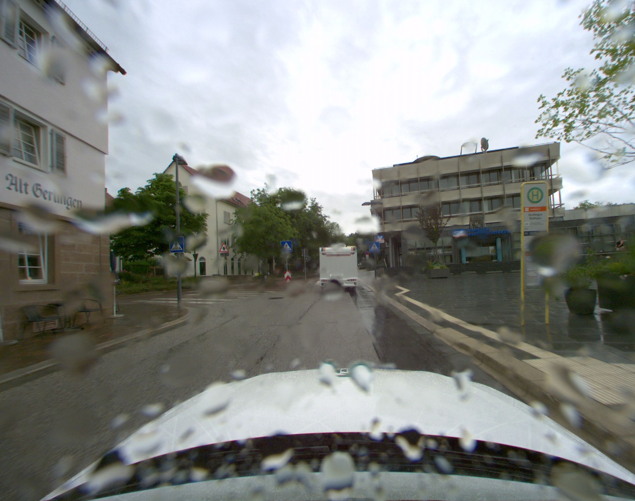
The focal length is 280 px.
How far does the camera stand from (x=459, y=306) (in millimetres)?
8339

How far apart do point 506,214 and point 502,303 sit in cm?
2968

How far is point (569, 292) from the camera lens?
619cm

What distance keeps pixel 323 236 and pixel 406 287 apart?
2819cm

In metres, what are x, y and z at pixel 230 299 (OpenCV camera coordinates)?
(-4.39, 2.45, 14.46)

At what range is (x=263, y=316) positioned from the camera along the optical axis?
8705 millimetres

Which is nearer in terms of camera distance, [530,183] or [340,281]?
[530,183]

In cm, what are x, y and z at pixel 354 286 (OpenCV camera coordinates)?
(214, 208, 1583)

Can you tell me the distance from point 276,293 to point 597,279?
13506 mm

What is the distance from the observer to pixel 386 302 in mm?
11109

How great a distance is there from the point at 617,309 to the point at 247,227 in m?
18.7

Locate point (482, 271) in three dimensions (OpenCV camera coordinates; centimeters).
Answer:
(1432, 179, 2295)

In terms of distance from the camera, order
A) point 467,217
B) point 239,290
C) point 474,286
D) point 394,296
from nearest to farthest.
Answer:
point 394,296
point 474,286
point 239,290
point 467,217

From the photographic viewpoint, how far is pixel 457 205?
37.7 m

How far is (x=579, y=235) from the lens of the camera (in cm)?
2614

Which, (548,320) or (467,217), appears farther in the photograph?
(467,217)

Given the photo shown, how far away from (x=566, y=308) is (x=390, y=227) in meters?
30.8

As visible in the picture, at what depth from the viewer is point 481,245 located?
3037 centimetres

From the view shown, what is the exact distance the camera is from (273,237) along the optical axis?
20.7m

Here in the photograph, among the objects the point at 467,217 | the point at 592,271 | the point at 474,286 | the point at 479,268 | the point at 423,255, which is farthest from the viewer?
the point at 467,217

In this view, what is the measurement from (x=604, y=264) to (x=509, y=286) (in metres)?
2.84

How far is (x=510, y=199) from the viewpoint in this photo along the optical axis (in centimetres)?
3517

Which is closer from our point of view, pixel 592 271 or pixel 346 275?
pixel 592 271
